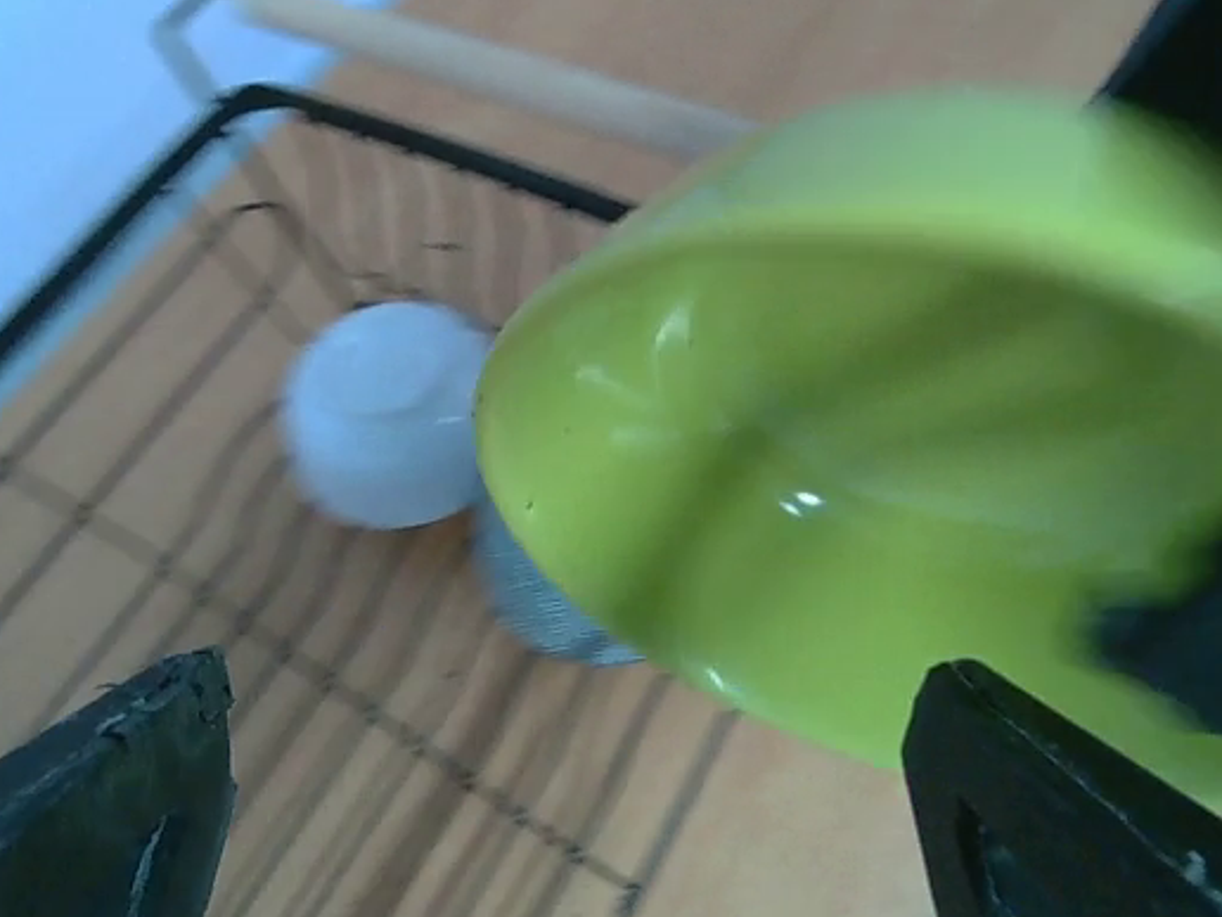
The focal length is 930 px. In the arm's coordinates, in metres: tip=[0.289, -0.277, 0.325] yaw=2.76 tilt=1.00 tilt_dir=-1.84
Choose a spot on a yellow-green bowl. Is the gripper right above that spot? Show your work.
Yellow-green bowl: pixel (915, 389)
Where the gripper would land: (701, 880)
Error right in the picture: about 0.047 m
Error up in the picture: about 0.052 m
Picture right, in the arm's axes = (cos(yaw), sin(yaw)) = (cos(2.76), sin(2.76)) = (-0.928, 0.372)
Picture up, in the arm's axes = (-sin(yaw), cos(yaw)) = (-0.372, -0.928)
Move = error right * picture right + error up * picture up = 0.047 * (-0.928, 0.372) + 0.052 * (-0.372, -0.928) = (-0.063, -0.031) m
Target = tip + move = (0.289, -0.277) + (-0.063, -0.031) = (0.226, -0.308) m
Length of the move = sqrt((-0.063)^2 + (-0.031)^2) = 0.070 m
Lined up (within 0.02 m)? 0.070 >= 0.02, so no
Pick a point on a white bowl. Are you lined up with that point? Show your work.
White bowl: pixel (384, 382)
Where the gripper would land: (701, 880)
Error right in the picture: about -0.123 m
Error up in the picture: about 0.188 m
Picture right, in the arm's axes = (cos(yaw), sin(yaw)) = (cos(2.76), sin(2.76)) = (-0.928, 0.372)
Picture up, in the arm's axes = (-sin(yaw), cos(yaw)) = (-0.372, -0.928)
Move = error right * picture right + error up * picture up = -0.123 * (-0.928, 0.372) + 0.188 * (-0.372, -0.928) = (0.044, -0.220) m
Target = tip + move = (0.289, -0.277) + (0.044, -0.220) = (0.333, -0.497) m
Length of the move = sqrt(0.044^2 + (-0.220)^2) = 0.224 m
Lined up (within 0.02 m)? 0.224 >= 0.02, so no
